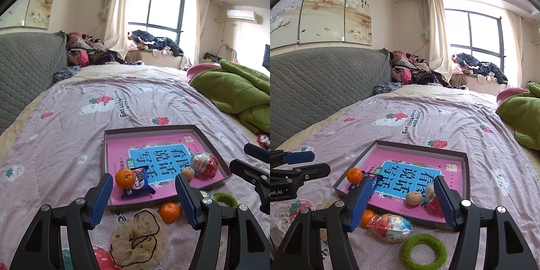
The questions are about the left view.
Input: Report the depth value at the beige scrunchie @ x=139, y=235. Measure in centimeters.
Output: That's 15.9 cm.
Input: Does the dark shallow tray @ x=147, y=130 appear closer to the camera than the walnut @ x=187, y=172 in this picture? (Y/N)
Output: N.
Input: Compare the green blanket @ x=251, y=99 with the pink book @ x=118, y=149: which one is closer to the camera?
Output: Looks like the pink book.
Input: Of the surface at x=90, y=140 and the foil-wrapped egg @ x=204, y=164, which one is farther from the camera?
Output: The surface at x=90, y=140, it's more distant.
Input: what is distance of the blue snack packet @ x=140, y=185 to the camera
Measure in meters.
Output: The depth is 0.237 m.
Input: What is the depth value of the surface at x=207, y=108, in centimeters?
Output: Close to 58.6 cm.
